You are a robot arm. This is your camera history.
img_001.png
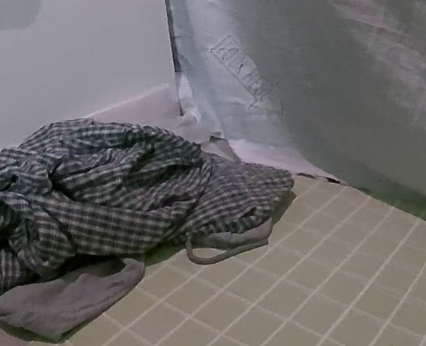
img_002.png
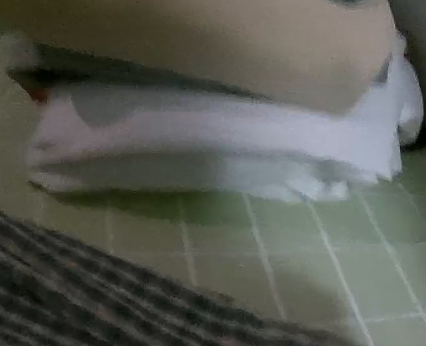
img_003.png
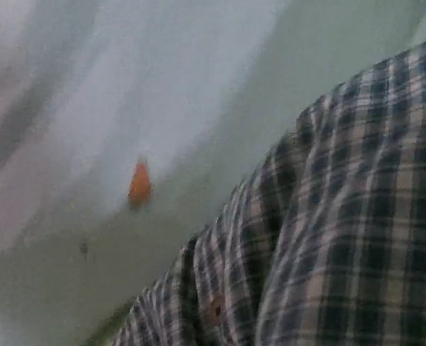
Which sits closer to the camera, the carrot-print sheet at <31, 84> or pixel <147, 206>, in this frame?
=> carrot-print sheet at <31, 84>
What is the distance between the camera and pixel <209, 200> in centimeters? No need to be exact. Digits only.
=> 62
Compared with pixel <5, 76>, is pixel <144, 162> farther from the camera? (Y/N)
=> Y
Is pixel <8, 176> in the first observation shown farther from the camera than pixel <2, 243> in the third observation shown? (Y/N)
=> N
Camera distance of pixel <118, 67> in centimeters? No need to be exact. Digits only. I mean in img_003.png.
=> 49
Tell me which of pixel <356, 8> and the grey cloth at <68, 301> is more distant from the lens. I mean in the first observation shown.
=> pixel <356, 8>
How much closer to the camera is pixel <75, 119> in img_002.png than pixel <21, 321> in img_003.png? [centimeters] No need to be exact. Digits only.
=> 48
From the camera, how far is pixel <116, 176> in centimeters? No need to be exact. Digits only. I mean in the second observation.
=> 21
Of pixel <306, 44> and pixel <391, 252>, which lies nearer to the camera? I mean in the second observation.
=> pixel <306, 44>
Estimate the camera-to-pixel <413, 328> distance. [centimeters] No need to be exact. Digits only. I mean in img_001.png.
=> 35
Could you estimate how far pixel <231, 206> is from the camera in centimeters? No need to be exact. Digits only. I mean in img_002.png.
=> 22
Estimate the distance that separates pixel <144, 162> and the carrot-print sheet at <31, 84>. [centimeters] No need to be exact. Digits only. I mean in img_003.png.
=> 17
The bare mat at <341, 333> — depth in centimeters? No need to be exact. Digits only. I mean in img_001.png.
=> 36
